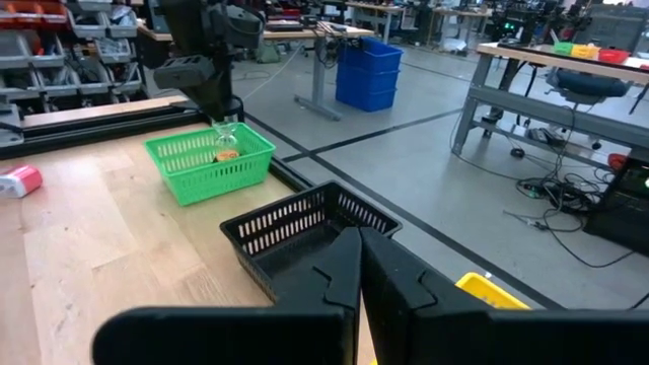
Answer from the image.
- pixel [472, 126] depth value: 9 feet
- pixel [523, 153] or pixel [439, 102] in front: pixel [523, 153]
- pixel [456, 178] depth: 8 feet
